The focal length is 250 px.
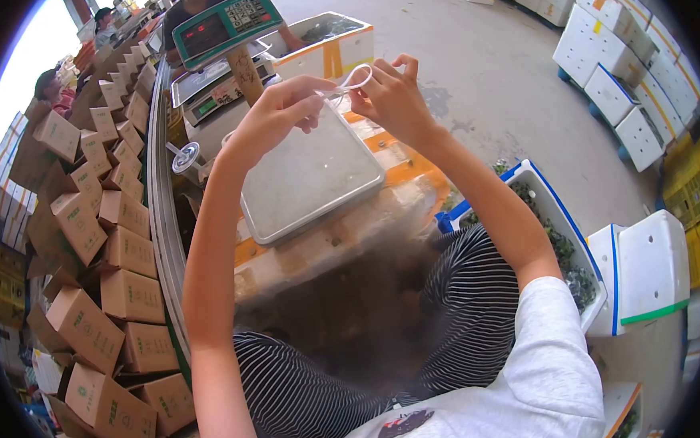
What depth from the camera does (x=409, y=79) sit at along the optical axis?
0.268 m

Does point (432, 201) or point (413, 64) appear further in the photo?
point (432, 201)

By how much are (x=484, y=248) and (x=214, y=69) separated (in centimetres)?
82.0

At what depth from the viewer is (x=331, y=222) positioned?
0.523 meters

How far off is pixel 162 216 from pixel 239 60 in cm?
41.3

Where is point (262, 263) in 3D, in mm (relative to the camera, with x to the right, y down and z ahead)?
(-187, 95, 498)

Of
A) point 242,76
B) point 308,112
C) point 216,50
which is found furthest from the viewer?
point 242,76

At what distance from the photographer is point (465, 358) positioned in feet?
1.067

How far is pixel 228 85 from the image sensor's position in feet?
1.852

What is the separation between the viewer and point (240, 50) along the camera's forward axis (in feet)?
1.384

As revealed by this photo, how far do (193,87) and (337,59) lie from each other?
0.580m

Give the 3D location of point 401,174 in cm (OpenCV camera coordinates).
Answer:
(12.1, -10.4, 55.8)

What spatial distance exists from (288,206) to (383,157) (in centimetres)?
26.2

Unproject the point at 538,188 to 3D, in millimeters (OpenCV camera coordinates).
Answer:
(521, -85, 529)

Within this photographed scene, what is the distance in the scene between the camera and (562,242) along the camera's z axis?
47.2 centimetres

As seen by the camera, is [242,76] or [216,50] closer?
[216,50]

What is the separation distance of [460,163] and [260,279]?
0.436 m

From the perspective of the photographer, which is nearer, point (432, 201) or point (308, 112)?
point (308, 112)

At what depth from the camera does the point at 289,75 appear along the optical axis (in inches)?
32.08

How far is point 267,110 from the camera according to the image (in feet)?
0.729

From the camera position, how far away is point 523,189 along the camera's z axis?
21.67 inches

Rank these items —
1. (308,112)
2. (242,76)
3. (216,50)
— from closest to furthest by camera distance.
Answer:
(308,112) → (216,50) → (242,76)

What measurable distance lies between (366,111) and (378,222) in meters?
0.280
